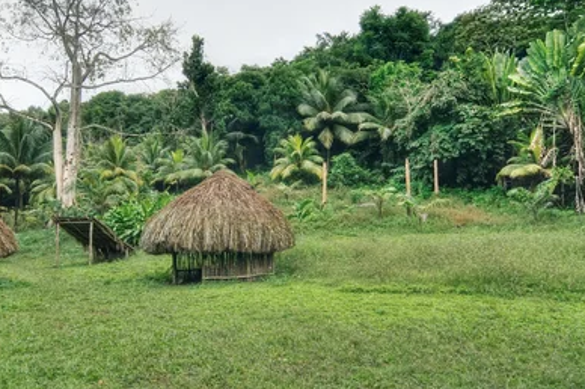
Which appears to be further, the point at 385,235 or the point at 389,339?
the point at 385,235

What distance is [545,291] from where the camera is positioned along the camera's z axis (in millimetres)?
7332

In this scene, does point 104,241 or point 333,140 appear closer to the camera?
point 104,241

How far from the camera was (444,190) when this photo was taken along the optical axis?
19982mm

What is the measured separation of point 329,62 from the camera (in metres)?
30.4

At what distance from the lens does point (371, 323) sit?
583 cm

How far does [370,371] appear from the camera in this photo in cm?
437

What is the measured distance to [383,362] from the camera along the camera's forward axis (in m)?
4.61

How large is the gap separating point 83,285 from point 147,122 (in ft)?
81.8

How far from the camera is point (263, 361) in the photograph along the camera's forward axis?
4597 millimetres

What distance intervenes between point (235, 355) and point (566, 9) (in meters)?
17.3

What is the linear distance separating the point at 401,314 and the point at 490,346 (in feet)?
4.33

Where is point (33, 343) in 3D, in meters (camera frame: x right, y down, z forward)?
(-2.83, 1.62, 4.98)

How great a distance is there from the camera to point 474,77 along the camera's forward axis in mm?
19970

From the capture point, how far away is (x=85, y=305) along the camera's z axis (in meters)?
6.92

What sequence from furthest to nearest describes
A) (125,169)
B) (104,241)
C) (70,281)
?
1. (125,169)
2. (104,241)
3. (70,281)

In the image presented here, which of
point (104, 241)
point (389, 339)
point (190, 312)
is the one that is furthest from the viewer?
point (104, 241)

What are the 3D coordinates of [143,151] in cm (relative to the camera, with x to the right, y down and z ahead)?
(-905, -262, 2786)

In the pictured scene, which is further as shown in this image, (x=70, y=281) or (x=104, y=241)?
(x=104, y=241)

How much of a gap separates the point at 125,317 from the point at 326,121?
2027cm

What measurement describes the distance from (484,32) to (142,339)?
82.8 ft

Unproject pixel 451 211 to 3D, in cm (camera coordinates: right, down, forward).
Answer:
(476, 50, 1501)

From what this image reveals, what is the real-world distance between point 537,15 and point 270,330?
2498 centimetres
